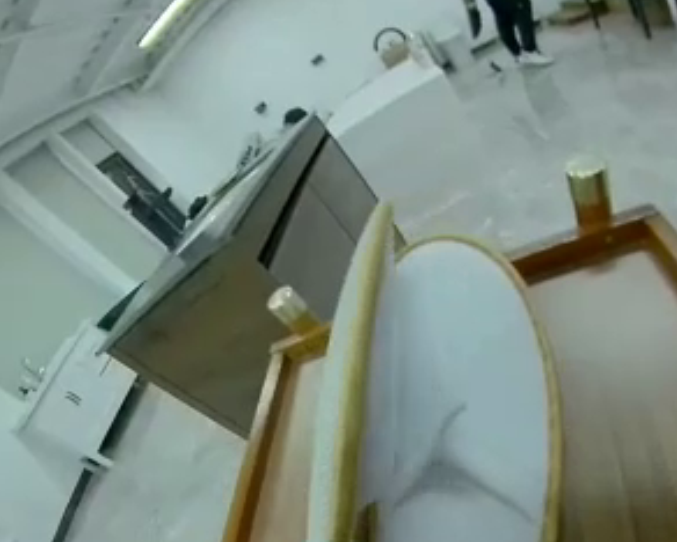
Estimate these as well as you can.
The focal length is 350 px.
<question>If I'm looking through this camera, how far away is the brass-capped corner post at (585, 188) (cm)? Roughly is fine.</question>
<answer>Roughly 19 cm from the viewpoint.</answer>
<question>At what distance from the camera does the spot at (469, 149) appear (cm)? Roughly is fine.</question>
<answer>Close to 173 cm.</answer>
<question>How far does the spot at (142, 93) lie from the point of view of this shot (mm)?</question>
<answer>It's 5070 mm away.</answer>
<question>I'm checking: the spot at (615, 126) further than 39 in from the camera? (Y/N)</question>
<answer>Y</answer>
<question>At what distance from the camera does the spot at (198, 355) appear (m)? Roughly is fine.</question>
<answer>That's 0.65 m.</answer>
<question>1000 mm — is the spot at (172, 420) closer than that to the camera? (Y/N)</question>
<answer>N</answer>
